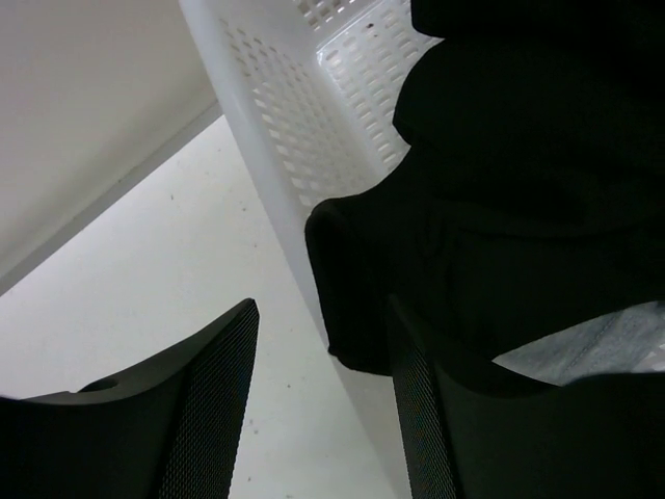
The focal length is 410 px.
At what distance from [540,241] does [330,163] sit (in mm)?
124

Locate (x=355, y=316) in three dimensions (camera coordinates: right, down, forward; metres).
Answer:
(0.009, 0.026, 0.168)

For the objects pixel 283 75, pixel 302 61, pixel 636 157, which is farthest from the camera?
pixel 302 61

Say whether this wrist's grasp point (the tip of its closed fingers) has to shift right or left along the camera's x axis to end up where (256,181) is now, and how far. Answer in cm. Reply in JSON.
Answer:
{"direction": "left", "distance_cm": 3.2}

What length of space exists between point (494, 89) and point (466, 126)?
0.73 inches

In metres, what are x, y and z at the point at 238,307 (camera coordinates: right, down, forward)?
(-0.032, 0.018, 0.137)

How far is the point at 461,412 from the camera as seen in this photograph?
0.062 metres

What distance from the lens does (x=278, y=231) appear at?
189mm

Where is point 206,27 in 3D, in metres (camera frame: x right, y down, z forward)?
(-0.070, -0.123, 0.220)

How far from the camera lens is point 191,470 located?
0.083 metres

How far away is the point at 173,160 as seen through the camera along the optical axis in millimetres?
368

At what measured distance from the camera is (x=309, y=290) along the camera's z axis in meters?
0.180

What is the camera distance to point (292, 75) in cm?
26.4

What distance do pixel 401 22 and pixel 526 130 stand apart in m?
0.158

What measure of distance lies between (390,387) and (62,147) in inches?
13.80

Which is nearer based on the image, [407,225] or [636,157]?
[636,157]

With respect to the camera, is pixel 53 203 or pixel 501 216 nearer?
pixel 501 216

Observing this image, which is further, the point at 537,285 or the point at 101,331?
the point at 101,331

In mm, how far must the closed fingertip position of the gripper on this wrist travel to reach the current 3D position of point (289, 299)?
160

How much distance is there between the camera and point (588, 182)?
0.156 m

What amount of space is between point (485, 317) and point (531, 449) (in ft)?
0.467

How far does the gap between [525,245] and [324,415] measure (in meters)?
0.184

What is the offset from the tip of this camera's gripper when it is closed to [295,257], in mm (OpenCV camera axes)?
(-12, -17, 35)

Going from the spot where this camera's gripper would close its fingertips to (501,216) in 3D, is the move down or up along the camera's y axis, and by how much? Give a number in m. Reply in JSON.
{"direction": "up", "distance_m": 0.035}

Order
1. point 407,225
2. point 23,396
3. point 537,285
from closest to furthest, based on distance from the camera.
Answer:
1. point 537,285
2. point 407,225
3. point 23,396

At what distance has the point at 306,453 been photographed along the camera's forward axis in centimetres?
28.8

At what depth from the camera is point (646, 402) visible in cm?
3.2
